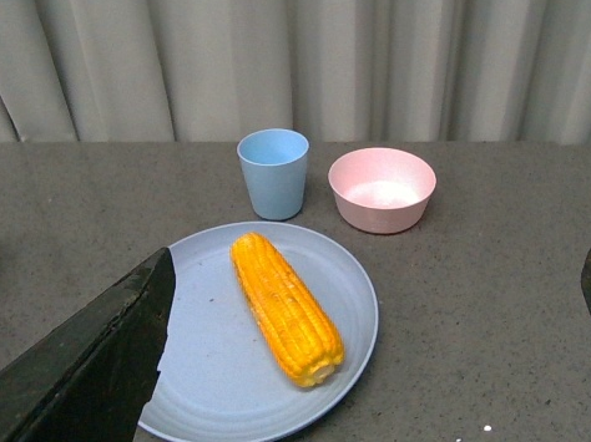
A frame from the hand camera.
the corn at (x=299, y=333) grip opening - 5 cm
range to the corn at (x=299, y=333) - 37 cm
